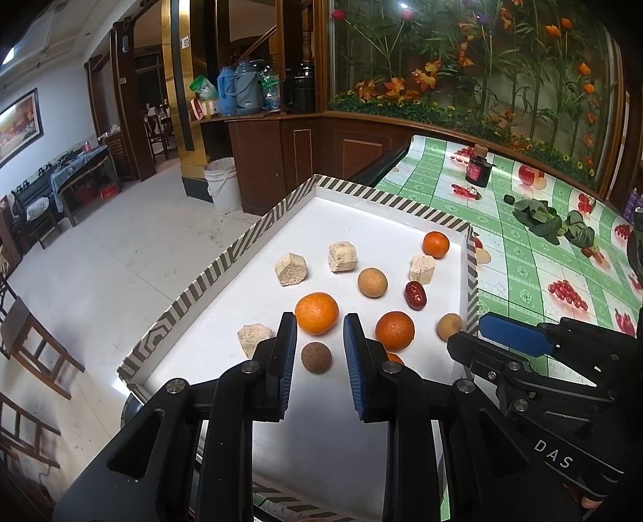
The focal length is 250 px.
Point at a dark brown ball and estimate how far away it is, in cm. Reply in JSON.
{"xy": [316, 354], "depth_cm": 16.6}
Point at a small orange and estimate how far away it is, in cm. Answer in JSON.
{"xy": [316, 310], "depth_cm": 18.0}
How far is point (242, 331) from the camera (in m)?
0.175
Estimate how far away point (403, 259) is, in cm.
26.7
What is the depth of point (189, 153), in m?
1.775
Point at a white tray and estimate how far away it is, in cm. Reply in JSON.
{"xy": [320, 455], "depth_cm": 12.6}
